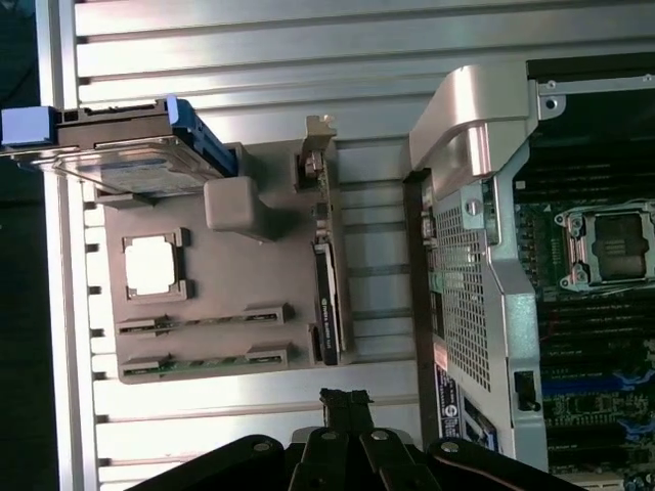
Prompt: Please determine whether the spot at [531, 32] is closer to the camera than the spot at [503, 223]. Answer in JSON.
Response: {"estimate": false}

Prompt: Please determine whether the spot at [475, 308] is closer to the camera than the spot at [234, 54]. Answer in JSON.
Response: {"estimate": true}

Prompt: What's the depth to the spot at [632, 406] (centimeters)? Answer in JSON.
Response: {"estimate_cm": 34.6}

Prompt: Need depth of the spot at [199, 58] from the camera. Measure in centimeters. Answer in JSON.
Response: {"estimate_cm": 38.3}

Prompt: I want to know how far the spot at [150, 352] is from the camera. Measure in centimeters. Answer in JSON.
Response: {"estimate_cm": 36.5}

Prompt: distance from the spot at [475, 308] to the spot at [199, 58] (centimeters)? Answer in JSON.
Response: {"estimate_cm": 33.5}

